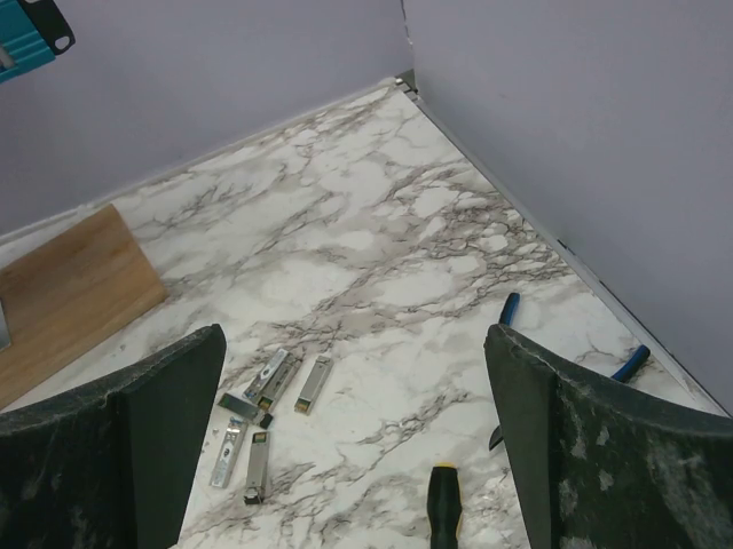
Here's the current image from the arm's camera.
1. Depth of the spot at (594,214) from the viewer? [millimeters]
Close to 422 millimeters.
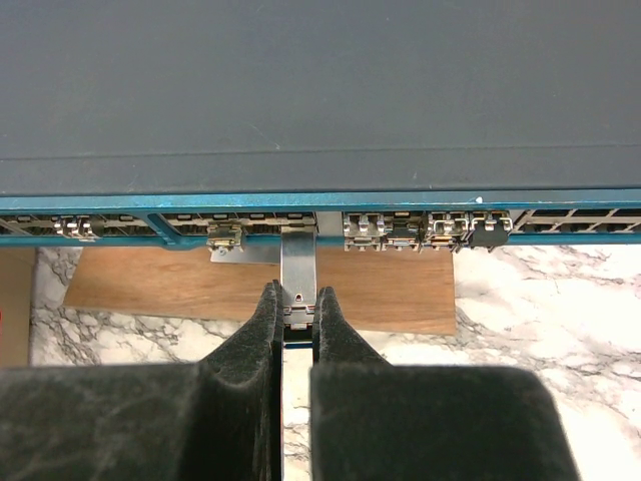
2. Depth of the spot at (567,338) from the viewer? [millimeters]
Close to 392 millimeters.
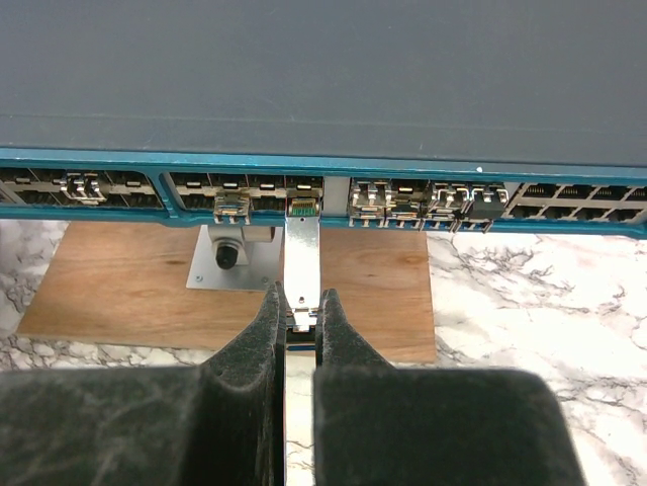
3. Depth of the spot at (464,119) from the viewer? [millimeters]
Close to 153 millimeters.
